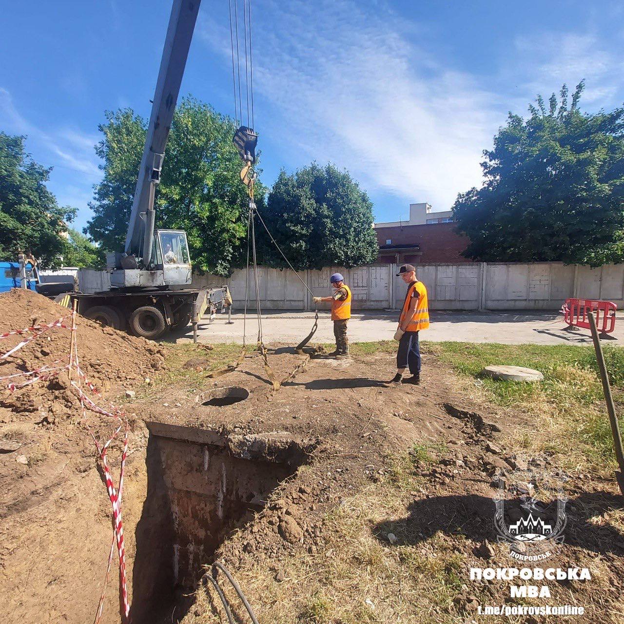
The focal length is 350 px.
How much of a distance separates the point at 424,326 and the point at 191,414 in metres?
3.41

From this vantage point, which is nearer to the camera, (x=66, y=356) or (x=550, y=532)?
(x=550, y=532)

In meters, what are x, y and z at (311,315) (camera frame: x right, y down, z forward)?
(-0.03, 0.16, 15.34)

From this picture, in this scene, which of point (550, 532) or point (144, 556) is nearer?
point (550, 532)

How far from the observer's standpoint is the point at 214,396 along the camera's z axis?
17.3ft

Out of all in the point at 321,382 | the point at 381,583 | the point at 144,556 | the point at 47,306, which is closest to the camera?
the point at 381,583

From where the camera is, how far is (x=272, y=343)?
28.9 ft

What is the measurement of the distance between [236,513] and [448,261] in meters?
22.5

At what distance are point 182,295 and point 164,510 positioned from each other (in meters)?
6.25

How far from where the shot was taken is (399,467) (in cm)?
316

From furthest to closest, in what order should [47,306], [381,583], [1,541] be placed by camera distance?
[47,306] > [1,541] > [381,583]

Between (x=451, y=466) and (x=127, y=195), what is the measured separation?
782 inches

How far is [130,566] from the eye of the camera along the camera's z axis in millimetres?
3957

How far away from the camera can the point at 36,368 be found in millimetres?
5137

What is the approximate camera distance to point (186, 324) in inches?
428

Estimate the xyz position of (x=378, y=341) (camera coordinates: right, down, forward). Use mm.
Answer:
(1674, 747, 8922)

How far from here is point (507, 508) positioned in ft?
8.46

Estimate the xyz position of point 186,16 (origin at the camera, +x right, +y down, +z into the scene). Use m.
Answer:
(-2.14, -5.04, 6.00)

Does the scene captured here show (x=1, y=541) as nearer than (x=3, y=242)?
Yes

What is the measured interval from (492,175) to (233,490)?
17.2 meters

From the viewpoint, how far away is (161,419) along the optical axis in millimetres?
4410

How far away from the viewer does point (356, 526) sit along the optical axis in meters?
2.49

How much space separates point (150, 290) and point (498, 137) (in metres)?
15.6
